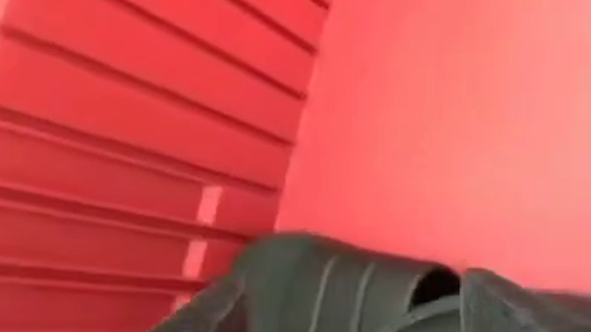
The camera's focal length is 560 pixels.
nearer to lens (the surface at x=284, y=64 / the surface at x=120, y=80) ... the surface at x=120, y=80
the surface at x=327, y=31 camera distance ... 372 millimetres
the surface at x=538, y=114 camera range ... 265 millimetres
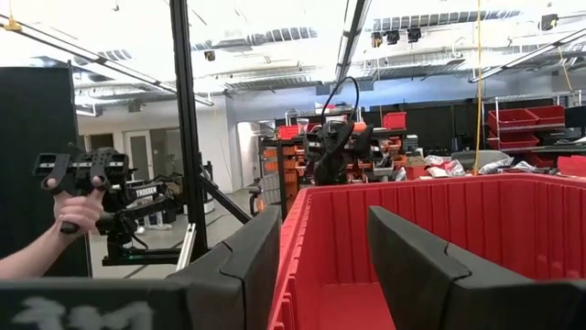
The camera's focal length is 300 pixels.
nearer to lens (the surface at x=202, y=228 / the surface at x=543, y=243) ... the surface at x=543, y=243
the surface at x=158, y=32 camera distance ... 3698 millimetres
the surface at x=173, y=159 camera range ... 5293 millimetres
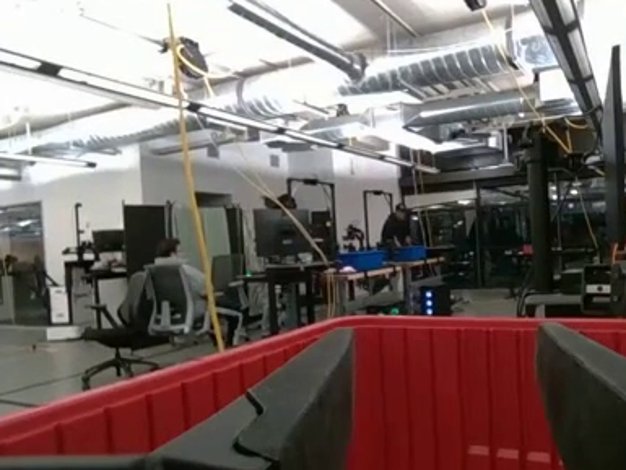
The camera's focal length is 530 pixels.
nearer to lens (the surface at x=213, y=33 / the surface at x=158, y=236) ... the surface at x=213, y=33
the surface at x=368, y=83 camera distance ... 4909 millimetres
the surface at x=537, y=202 camera range ... 1215 millimetres
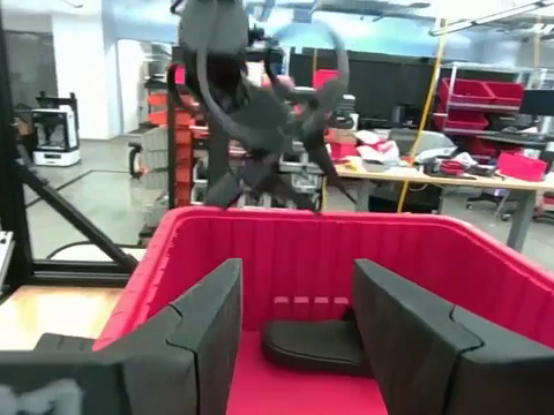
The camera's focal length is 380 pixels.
nearer to lens (the surface at x=514, y=42 / the surface at x=468, y=158) ... the surface at x=468, y=158
the surface at x=344, y=362 camera distance ... 496 millimetres
the surface at x=446, y=391 camera range ... 61 millimetres
